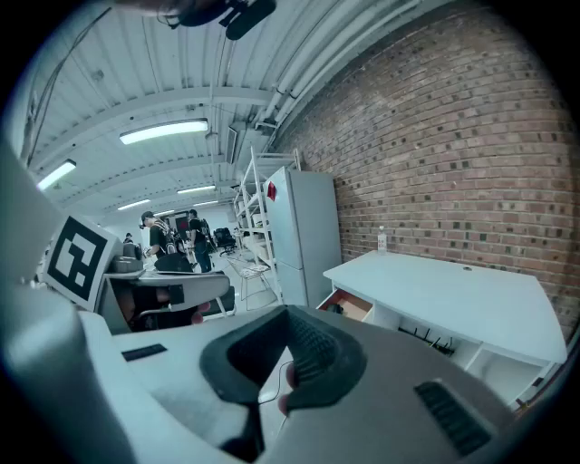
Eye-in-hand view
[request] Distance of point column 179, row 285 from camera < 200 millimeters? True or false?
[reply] true
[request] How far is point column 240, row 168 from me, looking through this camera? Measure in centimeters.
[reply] 302.5 centimeters
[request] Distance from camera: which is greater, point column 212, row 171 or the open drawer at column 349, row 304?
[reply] point column 212, row 171
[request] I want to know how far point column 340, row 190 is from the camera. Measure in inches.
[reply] 50.6 inches
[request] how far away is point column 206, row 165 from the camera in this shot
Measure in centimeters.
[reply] 286.9 centimeters
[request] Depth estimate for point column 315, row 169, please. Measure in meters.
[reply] 1.519 meters
